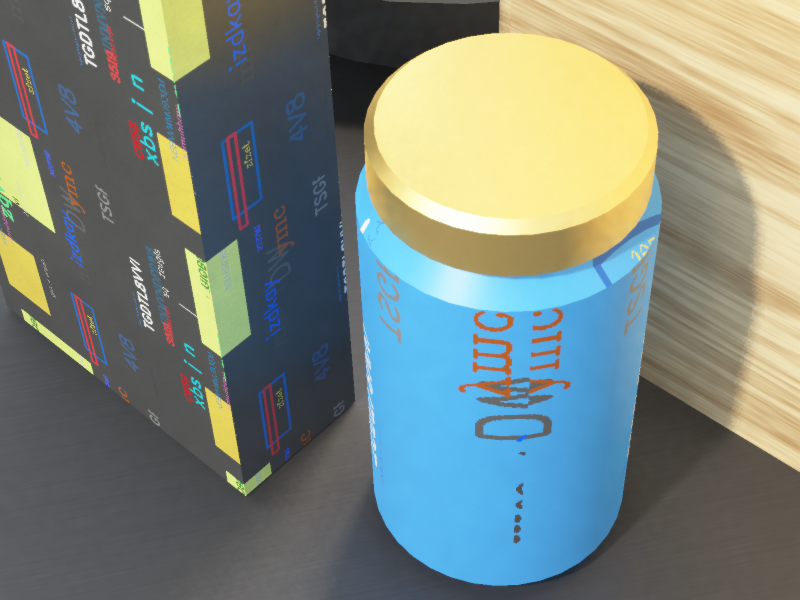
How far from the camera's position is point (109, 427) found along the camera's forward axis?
409 millimetres

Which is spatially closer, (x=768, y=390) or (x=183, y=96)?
(x=183, y=96)

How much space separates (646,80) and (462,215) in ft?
0.27

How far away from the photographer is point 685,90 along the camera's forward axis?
34.2 cm

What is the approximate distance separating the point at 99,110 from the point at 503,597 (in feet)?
0.48

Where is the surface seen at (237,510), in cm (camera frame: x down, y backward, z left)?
(5.1, -39.1, 4.0)

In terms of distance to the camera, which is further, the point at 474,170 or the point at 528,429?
the point at 528,429

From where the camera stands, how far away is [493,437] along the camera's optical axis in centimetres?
32.6

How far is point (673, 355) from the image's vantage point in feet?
1.31

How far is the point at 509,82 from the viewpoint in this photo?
12.15 inches

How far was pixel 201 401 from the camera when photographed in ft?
1.24

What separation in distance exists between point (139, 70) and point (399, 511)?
4.82 inches

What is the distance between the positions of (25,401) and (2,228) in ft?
0.15

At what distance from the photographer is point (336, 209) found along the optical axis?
14.08 inches

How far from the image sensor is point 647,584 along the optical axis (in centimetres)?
37.5

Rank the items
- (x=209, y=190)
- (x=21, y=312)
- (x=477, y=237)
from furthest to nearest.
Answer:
(x=21, y=312) > (x=209, y=190) > (x=477, y=237)

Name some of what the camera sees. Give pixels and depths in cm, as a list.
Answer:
- jar [505,300]: 29.6 cm

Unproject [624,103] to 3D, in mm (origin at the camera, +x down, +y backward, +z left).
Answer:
(-37, -304, -42)
